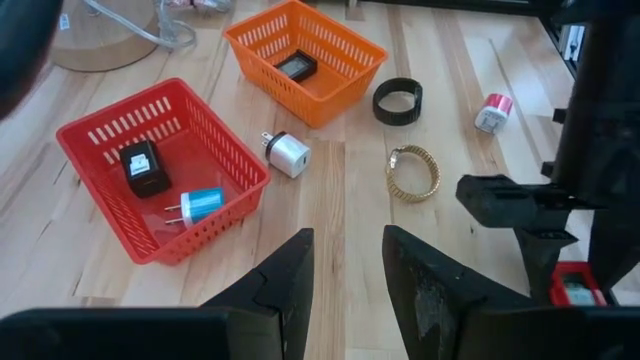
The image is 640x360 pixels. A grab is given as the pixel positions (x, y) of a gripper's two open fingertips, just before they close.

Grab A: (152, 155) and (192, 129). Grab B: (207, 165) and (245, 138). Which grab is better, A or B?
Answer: B

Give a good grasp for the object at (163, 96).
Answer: [[95, 219], [181, 168]]

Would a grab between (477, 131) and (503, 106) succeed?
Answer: Yes

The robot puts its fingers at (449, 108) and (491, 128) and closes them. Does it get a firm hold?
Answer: No

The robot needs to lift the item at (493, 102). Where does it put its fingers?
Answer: [[468, 109], [510, 127]]

